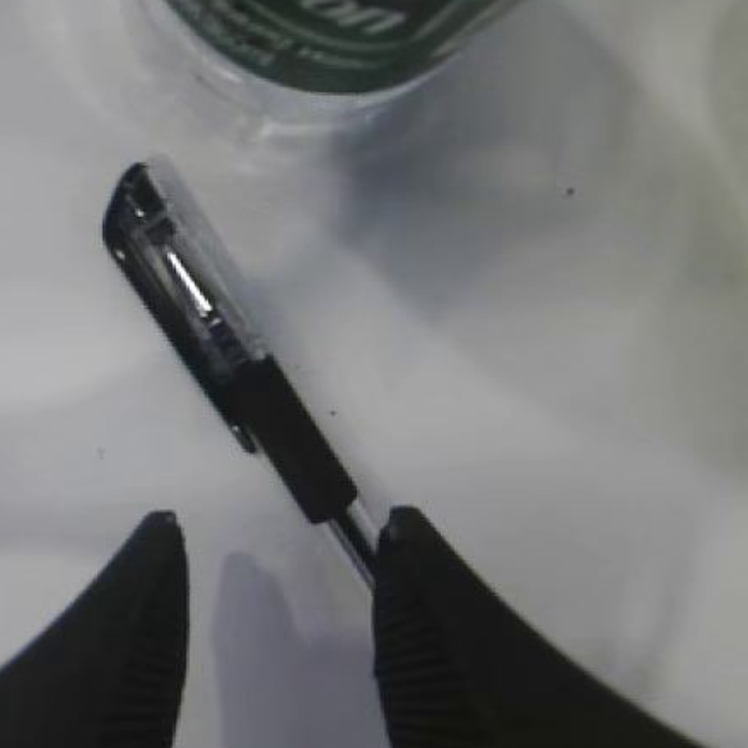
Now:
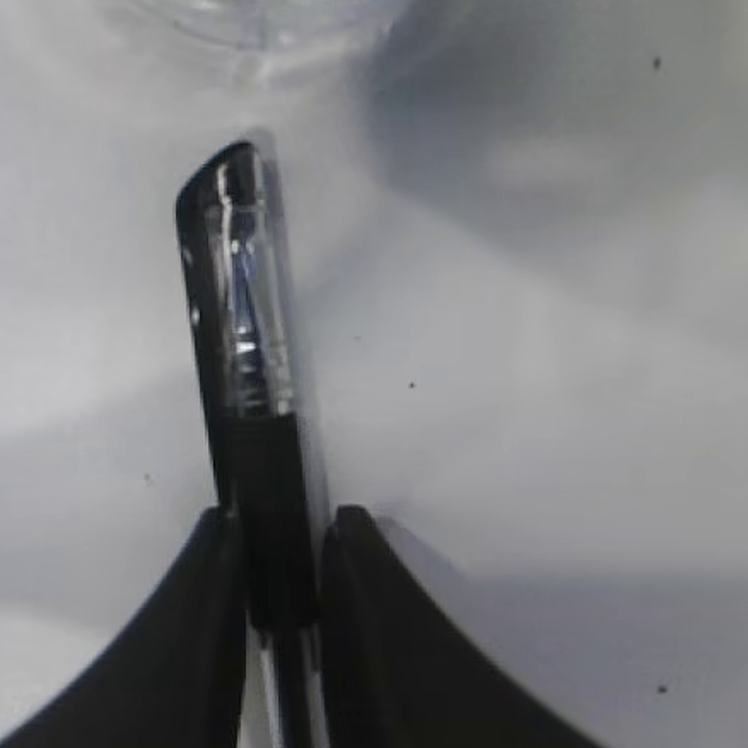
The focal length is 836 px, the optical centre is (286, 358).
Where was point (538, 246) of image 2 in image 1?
[455, 316]
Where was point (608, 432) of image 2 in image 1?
[482, 473]
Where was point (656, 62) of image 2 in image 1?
[570, 190]
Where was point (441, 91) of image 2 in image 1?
[401, 178]
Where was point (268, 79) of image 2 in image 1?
[268, 138]
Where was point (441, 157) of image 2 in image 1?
[392, 231]
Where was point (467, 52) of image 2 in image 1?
[426, 151]
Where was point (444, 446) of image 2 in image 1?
[355, 463]
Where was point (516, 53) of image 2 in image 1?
[464, 161]
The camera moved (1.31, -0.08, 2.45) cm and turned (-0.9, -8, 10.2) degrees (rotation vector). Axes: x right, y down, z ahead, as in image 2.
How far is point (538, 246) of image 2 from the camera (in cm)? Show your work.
In image 1: (455, 316)
Lens distortion: small
Without the rotation = (455, 316) rotated by (0.9, 8, -10.2) degrees = (569, 260)
Shift in x = 569 - 538 = 31 px
Pixels from centre = 569 - 286 = 283 px
Depth = (focal length * move right - pixels from centre * move ahead) / shift = (836 * 1.31 - 283 * 2.45) / 31 = (1095.16 - 693.35) / 31 = 401.81 / 31 = 13.0 cm
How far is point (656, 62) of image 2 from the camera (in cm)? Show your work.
In image 1: (570, 190)
Lens distortion: small
Without the rotation = (570, 190) rotated by (0.9, 8, -10.2) degrees = (670, 105)
Shift in y = 105 - 62 = 43 px
Pixels from centre = 105 - 358 = -253 px
Depth = (focal length * move down - pixels from centre * move ahead) / shift = (836 * (-0.08) - (-253) * 2.45) / 43 = (-66.88 - (-619.85)) / 43 = 552.97 / 43 = 12.9 cm
